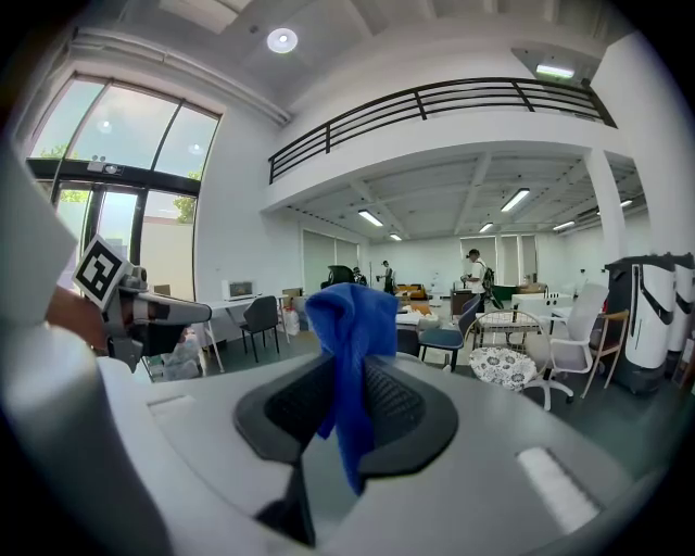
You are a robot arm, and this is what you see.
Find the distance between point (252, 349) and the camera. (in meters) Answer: 2.08
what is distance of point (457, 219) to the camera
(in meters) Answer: 4.41
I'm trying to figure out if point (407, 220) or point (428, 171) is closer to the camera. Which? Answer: point (428, 171)
